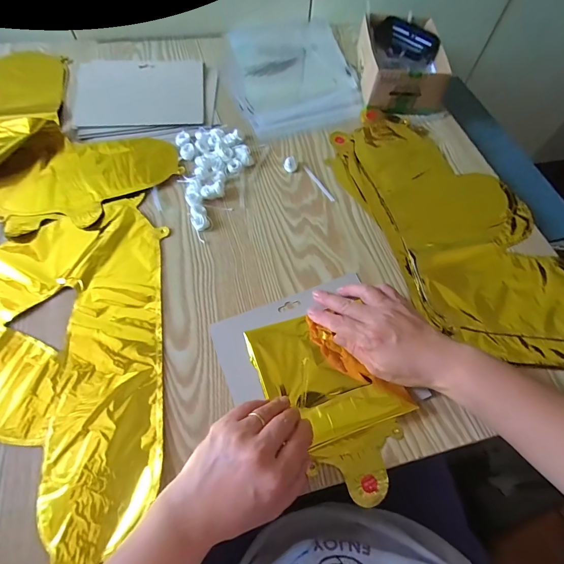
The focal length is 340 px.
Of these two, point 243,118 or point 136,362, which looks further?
point 243,118

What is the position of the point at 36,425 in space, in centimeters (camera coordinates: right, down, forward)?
(-23.8, 13.9, 32.5)

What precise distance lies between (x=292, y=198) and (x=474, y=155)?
1.038 feet

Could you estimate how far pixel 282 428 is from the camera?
28.2cm

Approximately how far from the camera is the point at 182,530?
239 mm

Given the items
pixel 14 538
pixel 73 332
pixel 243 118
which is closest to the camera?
pixel 14 538

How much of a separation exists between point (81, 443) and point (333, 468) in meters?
0.240

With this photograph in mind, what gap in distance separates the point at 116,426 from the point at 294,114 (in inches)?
21.10

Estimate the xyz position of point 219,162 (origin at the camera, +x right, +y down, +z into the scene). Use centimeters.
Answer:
(-9.3, -17.8, 50.0)

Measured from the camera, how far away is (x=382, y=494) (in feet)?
1.025

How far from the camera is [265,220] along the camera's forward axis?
1.516 ft

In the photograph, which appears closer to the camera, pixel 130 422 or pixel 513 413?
pixel 513 413

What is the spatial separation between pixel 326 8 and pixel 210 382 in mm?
1012

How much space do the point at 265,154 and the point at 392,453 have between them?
44.1 cm

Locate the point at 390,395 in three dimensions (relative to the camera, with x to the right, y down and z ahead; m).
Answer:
(0.111, 0.116, 0.342)

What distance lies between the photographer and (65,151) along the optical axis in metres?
0.508

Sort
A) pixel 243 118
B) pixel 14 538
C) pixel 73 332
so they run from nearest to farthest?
1. pixel 14 538
2. pixel 73 332
3. pixel 243 118

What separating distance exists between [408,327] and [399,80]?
422 millimetres

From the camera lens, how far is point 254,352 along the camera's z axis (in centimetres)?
36.5

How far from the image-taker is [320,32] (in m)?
0.706

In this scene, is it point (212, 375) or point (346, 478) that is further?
point (212, 375)

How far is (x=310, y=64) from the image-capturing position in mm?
651

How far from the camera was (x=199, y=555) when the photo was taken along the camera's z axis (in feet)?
0.798
